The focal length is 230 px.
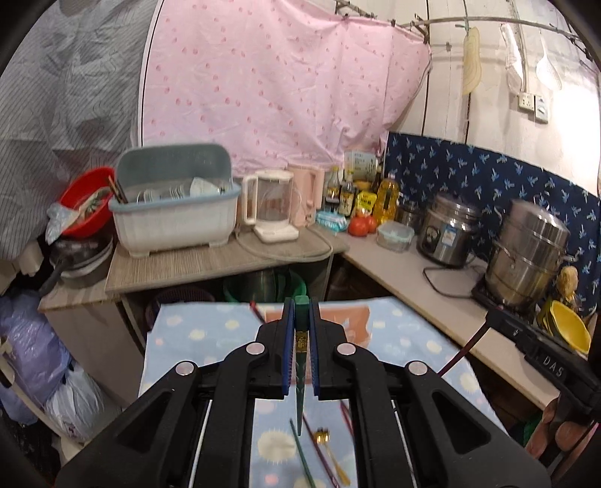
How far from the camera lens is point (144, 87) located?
51.8 centimetres

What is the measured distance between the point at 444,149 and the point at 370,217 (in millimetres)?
541

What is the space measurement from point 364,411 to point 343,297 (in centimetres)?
103.1

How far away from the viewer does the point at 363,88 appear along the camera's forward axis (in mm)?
961

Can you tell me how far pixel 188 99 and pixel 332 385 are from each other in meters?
0.901

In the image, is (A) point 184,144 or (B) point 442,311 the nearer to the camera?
(B) point 442,311

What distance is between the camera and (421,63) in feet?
2.914

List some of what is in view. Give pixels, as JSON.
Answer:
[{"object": "green chopstick", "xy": [300, 360]}]

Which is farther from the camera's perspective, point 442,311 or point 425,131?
point 425,131

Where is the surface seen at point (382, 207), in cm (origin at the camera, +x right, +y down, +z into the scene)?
(37.9, -16.8, 102.1)

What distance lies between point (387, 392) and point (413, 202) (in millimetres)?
1198

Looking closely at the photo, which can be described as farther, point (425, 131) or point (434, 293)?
point (425, 131)

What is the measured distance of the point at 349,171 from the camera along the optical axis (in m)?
1.178

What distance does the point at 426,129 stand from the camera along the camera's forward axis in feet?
3.528

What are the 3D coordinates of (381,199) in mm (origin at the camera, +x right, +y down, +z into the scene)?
(374, -204, 1015)

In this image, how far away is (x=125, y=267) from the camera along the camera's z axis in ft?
1.694

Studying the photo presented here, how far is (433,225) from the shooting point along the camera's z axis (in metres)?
0.795

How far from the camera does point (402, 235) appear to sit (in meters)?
0.879
